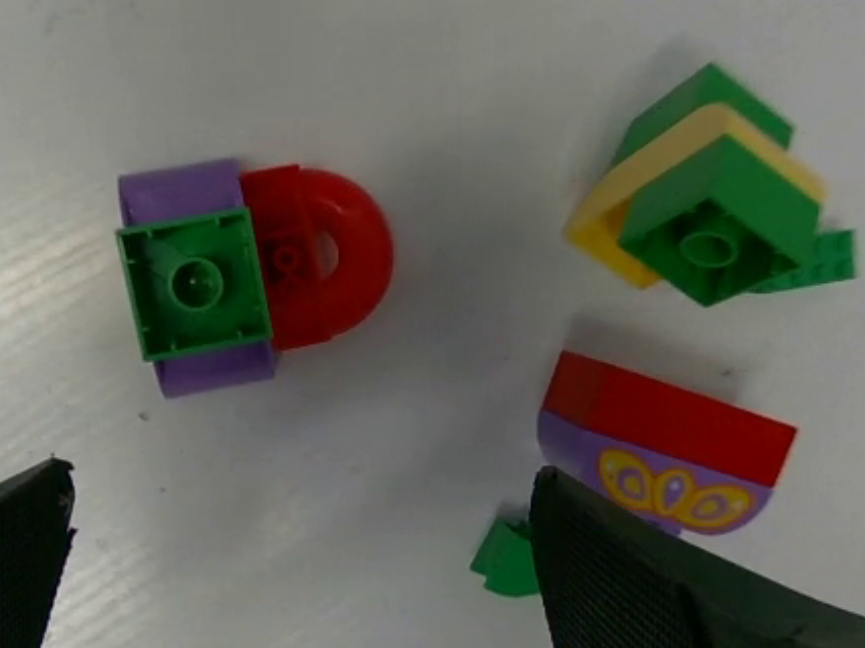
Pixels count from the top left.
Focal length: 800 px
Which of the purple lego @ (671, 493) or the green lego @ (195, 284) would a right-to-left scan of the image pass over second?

The green lego

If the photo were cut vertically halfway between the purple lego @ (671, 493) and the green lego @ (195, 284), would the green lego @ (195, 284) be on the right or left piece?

Left

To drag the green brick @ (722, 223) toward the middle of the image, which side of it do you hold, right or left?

Left

